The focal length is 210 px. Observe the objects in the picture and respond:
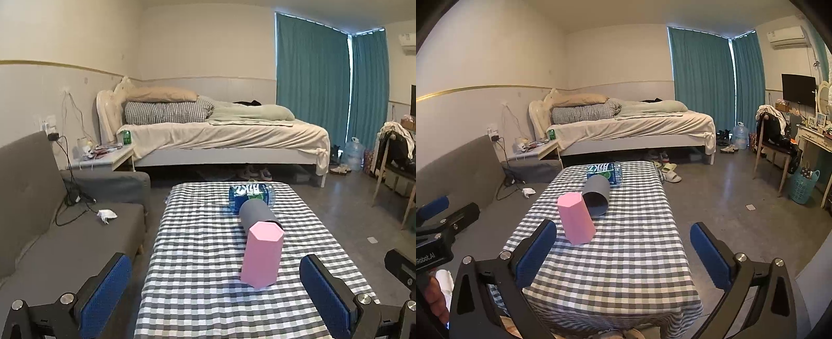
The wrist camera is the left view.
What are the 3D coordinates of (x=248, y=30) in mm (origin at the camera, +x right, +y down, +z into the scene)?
(630, -2305, 2751)

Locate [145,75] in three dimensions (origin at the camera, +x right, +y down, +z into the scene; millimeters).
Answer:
(-989, -1512, 2925)

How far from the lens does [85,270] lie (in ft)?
1.759

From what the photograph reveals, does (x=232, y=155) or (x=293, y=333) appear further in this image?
(x=232, y=155)

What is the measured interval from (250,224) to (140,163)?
155.0cm

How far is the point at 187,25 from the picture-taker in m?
2.699

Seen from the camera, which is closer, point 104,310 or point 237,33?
point 104,310

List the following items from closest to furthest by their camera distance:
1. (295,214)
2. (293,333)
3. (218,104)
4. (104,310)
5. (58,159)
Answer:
(104,310), (293,333), (295,214), (58,159), (218,104)

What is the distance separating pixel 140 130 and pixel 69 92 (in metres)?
0.717

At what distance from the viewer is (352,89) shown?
2975 mm

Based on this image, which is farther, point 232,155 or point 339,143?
point 339,143

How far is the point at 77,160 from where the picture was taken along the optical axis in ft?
4.055

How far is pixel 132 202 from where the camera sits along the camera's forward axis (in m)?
1.004

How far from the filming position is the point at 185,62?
2.901m

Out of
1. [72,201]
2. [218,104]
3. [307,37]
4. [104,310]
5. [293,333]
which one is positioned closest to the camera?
[104,310]

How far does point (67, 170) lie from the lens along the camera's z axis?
990mm

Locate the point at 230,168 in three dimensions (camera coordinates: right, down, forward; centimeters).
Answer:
(23.9, -0.8, 214.1)

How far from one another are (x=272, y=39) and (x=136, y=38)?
213.2 centimetres

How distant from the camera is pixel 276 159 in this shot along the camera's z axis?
5.850 ft

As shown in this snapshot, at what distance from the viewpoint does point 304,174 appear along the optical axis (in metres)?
2.051

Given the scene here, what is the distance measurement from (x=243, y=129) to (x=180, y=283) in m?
1.550

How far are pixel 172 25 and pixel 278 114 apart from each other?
2234mm

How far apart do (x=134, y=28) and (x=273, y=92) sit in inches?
93.63
